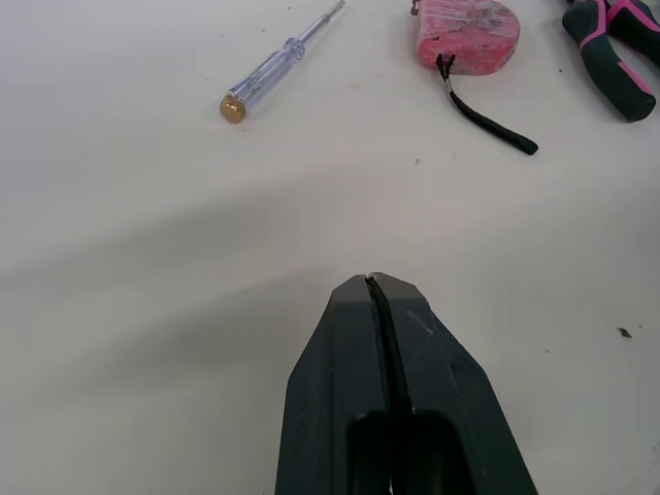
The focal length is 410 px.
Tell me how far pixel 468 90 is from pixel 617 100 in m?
0.07

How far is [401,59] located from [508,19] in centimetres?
6.7

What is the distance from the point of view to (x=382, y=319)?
0.07 metres

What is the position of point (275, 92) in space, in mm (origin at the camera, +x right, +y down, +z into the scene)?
(-29, -80, 208)

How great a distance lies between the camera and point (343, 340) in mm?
67

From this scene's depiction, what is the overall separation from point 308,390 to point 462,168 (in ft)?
0.48

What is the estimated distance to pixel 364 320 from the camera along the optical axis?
0.07 metres

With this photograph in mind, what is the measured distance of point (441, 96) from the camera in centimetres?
20.7

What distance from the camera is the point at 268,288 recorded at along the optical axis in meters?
0.14

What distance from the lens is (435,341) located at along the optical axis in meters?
0.07

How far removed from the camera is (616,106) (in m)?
0.20

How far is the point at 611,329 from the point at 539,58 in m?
0.16

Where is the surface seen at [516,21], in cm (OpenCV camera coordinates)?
(10.3, -12.7, 22.6)

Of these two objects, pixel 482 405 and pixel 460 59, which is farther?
pixel 460 59

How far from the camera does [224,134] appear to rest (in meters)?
0.19

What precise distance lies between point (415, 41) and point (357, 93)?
0.06m

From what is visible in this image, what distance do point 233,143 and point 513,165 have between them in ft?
0.42

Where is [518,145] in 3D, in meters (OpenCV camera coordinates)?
(0.087, -0.048, 0.189)

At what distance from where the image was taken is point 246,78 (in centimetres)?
21.0
